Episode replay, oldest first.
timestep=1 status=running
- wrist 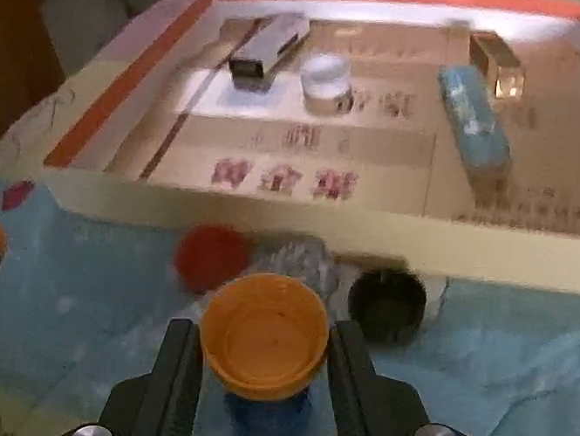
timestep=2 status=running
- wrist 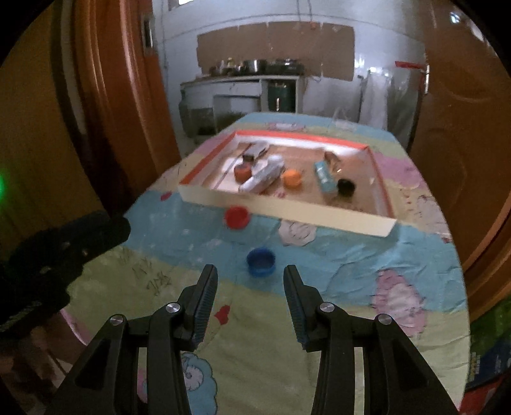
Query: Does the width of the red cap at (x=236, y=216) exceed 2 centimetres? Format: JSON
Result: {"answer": true}
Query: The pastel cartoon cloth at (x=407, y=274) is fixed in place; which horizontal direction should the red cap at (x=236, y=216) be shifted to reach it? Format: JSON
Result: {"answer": "right"}
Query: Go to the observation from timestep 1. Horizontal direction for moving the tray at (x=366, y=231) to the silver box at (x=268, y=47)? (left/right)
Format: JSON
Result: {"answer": "left"}
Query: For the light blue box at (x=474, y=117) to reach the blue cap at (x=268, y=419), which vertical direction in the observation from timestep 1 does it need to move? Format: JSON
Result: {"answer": "down"}
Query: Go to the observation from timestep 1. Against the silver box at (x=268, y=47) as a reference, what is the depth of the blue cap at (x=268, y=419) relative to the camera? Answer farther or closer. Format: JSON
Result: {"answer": "closer"}
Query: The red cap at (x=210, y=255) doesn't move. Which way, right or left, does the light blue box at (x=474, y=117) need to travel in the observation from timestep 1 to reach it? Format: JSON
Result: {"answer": "left"}
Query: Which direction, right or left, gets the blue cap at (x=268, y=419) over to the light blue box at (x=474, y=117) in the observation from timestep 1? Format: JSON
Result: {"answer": "right"}
